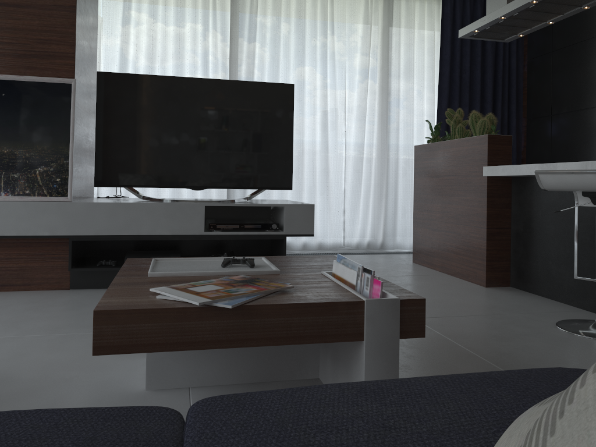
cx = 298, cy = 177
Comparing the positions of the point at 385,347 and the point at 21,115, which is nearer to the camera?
the point at 385,347

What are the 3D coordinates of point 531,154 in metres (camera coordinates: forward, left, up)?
(5.11, -2.32, 0.23)

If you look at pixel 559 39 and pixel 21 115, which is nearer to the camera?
pixel 21 115

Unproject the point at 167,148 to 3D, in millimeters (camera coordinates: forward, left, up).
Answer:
(3212, 813, 181)

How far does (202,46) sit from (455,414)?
431 cm

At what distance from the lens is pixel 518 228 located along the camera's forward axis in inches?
126

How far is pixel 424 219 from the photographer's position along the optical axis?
405 centimetres

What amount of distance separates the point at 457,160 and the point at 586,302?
1.26 m

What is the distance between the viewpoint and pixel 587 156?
441 centimetres

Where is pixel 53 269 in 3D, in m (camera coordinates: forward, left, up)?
(2.92, 1.39, -0.52)

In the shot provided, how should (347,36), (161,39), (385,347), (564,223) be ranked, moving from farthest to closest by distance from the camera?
1. (347,36)
2. (161,39)
3. (564,223)
4. (385,347)

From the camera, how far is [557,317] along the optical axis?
251 centimetres

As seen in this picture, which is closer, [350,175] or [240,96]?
[240,96]

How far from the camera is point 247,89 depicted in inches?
131

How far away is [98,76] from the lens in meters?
3.12

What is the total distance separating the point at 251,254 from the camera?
11.8ft

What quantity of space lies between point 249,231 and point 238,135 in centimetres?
64

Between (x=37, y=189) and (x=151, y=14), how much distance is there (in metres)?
2.19

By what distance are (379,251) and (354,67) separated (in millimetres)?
1774

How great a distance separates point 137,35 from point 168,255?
2285mm

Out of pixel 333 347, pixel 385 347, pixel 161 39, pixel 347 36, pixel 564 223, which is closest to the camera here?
pixel 385 347

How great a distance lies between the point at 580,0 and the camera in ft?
10.5

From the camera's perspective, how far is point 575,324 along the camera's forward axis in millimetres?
2325
